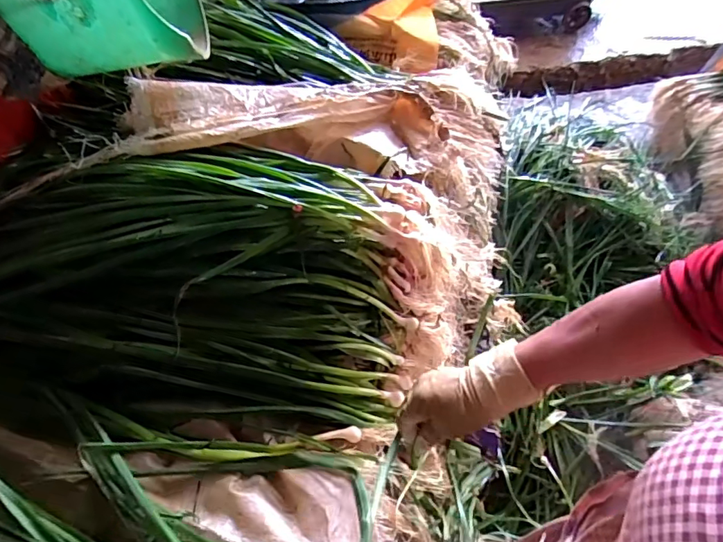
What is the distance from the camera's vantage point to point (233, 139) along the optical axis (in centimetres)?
63.0

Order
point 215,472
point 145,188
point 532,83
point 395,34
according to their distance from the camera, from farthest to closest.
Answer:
point 532,83 → point 395,34 → point 145,188 → point 215,472

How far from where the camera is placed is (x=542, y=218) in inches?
54.13

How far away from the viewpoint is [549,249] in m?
1.35

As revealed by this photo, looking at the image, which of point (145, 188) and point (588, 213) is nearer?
point (145, 188)

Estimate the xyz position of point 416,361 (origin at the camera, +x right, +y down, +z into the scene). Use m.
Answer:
(0.071, 0.119, 0.653)

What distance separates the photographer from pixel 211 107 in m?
0.68

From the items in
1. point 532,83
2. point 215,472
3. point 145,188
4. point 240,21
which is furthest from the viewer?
point 532,83

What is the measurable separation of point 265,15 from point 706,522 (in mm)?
877

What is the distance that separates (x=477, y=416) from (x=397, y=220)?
23.0 cm

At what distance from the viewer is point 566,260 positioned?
52.28 inches

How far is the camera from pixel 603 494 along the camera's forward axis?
52.6cm

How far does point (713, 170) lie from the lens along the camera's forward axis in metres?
1.51

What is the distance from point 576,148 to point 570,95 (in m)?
0.77

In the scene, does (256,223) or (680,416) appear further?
(680,416)

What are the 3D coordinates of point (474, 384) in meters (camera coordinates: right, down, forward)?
(0.104, 0.106, 0.469)

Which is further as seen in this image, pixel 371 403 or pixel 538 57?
pixel 538 57

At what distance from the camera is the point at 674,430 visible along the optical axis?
1027 mm

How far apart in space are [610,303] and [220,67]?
636mm

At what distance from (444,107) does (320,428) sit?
0.55 meters

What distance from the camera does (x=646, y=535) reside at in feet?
0.92

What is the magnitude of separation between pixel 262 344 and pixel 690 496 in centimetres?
40.4

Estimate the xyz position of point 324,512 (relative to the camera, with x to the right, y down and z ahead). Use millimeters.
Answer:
(-37, 237, 482)
